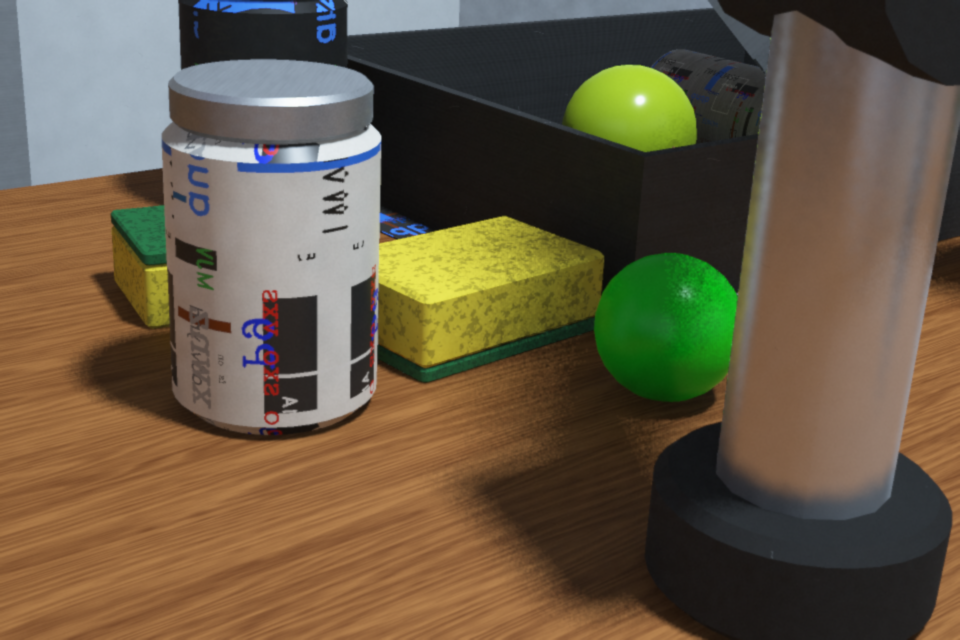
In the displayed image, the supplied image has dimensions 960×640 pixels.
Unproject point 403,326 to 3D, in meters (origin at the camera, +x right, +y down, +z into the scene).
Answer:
(-0.030, 0.003, 0.511)

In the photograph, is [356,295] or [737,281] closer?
[356,295]

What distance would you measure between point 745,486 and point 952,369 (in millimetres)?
224

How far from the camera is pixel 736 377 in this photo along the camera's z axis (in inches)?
14.24

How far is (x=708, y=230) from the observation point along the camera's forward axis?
1.942ft

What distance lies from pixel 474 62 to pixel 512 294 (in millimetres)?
360

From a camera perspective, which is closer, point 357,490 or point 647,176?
point 357,490

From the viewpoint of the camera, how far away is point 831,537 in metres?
0.348

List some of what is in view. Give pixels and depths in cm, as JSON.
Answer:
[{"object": "sponge", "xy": [481, 296], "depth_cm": 51.5}]

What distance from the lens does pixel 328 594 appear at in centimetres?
37.4

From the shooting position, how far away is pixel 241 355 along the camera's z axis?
0.446 meters

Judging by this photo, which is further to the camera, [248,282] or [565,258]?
[565,258]

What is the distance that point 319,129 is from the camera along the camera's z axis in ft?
1.398

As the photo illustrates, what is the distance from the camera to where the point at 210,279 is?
0.440 metres

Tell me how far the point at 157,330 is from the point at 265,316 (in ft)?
0.407

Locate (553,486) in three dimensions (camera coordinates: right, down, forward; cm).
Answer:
(2.5, 5.6, 43.9)

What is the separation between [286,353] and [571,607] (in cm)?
13.8

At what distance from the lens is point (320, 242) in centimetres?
43.7
